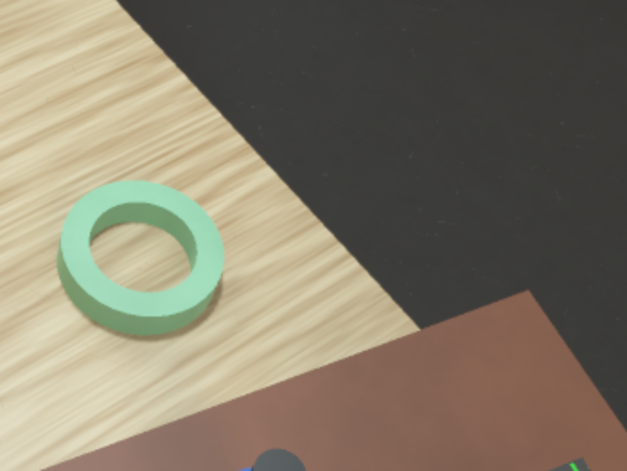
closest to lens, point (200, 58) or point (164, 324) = point (164, 324)
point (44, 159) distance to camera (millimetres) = 1084
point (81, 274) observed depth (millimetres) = 1007
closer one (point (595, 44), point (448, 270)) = point (448, 270)
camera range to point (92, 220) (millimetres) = 1035
